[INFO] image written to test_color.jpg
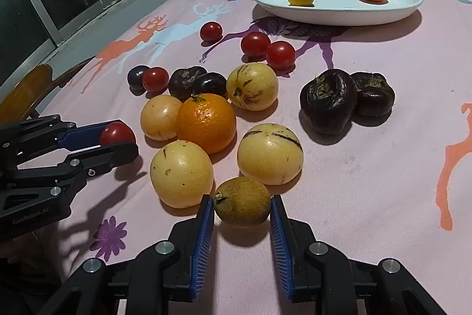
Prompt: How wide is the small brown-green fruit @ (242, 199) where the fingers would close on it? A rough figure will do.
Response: about 1 inch

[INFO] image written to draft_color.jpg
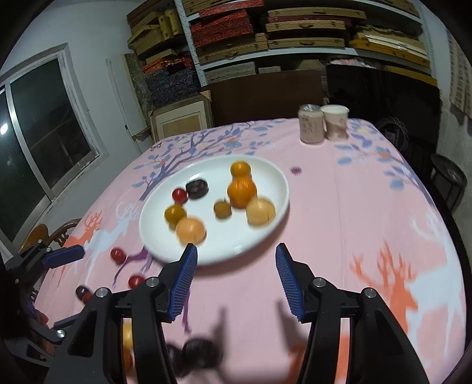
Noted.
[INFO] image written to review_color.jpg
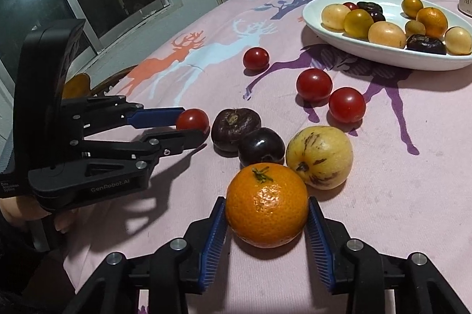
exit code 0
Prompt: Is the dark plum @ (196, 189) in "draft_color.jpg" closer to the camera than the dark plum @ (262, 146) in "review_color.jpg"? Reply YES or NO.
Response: NO

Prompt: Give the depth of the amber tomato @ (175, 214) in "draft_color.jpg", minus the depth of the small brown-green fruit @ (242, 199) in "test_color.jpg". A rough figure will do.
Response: 6 inches

